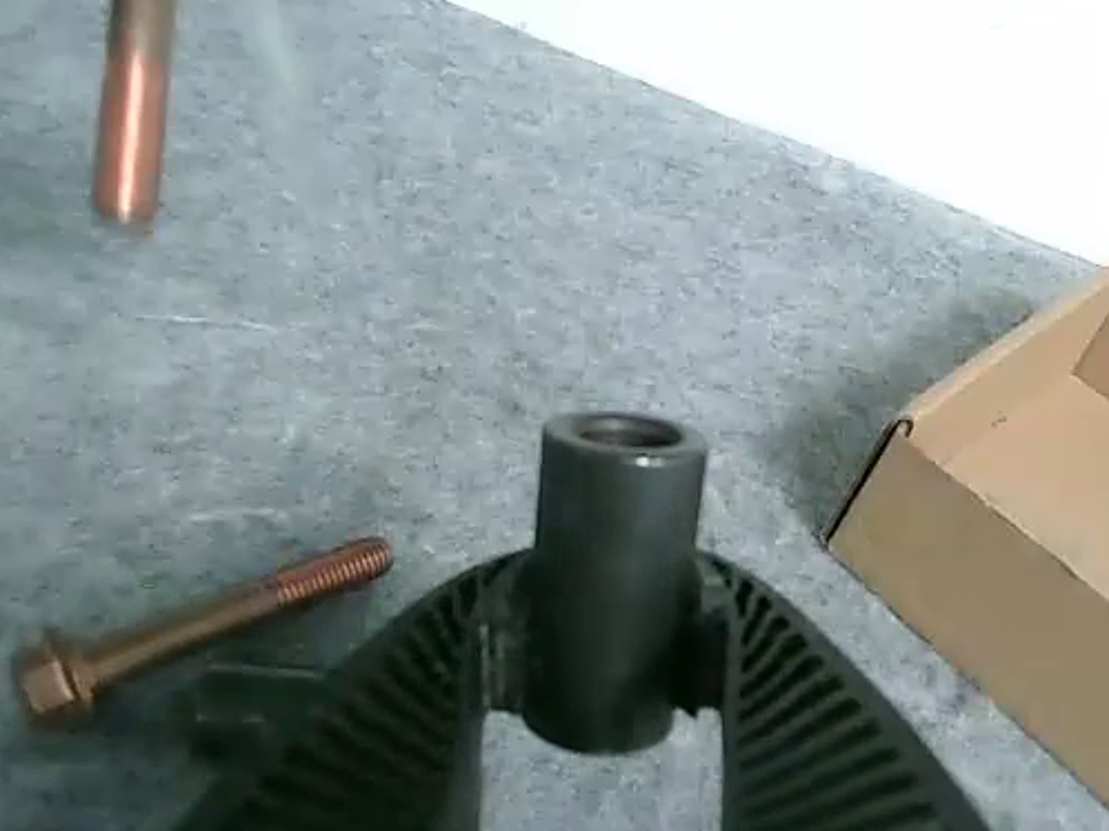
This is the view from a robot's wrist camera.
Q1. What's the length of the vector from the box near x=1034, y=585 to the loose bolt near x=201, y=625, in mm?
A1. 179

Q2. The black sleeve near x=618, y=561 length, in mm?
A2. 38

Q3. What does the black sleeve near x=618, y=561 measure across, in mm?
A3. 20

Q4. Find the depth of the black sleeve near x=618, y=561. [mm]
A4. 106

